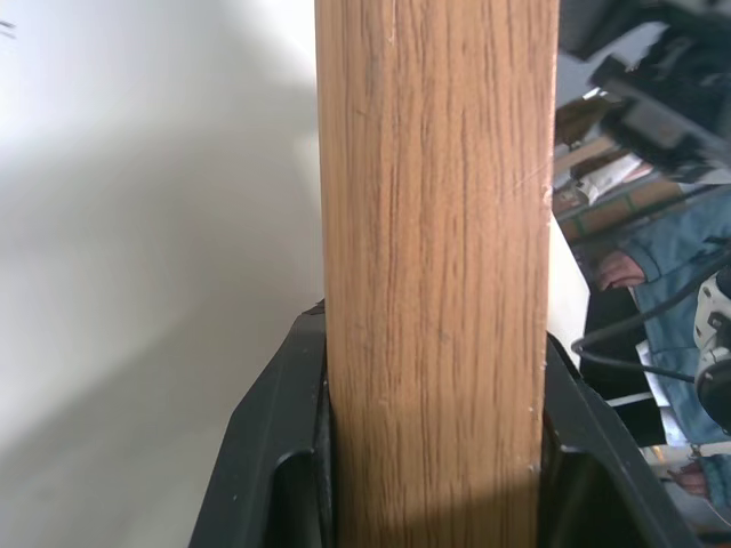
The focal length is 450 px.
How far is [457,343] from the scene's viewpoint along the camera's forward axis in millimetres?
57

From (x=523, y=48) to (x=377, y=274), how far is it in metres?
0.034

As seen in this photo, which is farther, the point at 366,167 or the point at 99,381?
the point at 99,381

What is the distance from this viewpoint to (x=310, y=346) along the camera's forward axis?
0.235 ft

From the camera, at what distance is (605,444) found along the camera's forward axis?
5.6 centimetres

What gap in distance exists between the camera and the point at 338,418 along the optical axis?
62mm

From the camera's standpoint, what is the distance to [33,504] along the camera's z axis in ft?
0.333

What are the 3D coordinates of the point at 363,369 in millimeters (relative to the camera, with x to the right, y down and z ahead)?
(0, 12, 59)

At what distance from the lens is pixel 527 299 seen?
5.7cm

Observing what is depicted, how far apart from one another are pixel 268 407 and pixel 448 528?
2.9cm

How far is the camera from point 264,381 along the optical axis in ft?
0.214

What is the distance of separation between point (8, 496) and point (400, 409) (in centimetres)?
9.9

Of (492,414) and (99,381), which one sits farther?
(99,381)

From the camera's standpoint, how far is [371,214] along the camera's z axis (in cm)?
5.7

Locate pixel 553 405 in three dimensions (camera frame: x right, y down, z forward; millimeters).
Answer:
(26, 18, 62)

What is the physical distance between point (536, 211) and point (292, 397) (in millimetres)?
40

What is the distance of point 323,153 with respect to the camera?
0.062 m

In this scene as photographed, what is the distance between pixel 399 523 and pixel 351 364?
0.022m

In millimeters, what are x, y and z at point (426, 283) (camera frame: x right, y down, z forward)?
(8, 1, 57)

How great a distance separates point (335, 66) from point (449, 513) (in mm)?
61
